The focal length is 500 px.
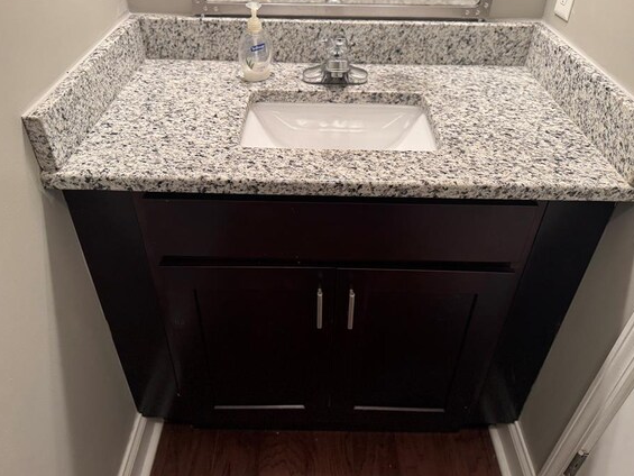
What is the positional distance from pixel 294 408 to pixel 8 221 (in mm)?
792

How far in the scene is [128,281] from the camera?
99 cm

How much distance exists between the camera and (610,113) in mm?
853

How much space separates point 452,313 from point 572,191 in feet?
1.13

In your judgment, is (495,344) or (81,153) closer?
(81,153)

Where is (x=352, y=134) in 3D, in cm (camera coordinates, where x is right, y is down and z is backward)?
(8, -23, -113)

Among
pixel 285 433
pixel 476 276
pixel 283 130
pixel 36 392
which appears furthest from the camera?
pixel 285 433

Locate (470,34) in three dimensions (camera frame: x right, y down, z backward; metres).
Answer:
(0.35, -0.47, -1.15)

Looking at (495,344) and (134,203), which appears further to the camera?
(495,344)

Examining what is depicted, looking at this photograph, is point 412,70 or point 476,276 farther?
point 412,70

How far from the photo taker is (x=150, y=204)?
2.81 ft

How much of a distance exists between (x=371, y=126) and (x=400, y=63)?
0.62 feet

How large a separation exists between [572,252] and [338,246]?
1.42 feet

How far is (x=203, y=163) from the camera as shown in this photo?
83 cm

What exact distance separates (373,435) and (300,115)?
87cm

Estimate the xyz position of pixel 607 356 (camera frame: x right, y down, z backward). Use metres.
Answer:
(0.51, 0.21, -0.89)

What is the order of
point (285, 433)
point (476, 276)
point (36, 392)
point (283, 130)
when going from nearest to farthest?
point (36, 392) < point (476, 276) < point (283, 130) < point (285, 433)

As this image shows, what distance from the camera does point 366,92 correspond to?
3.54 feet

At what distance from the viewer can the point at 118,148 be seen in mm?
870

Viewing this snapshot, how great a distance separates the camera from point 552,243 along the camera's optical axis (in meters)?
0.91

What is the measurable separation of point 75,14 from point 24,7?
0.55 ft

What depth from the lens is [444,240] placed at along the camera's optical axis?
90 centimetres

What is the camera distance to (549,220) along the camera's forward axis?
88cm
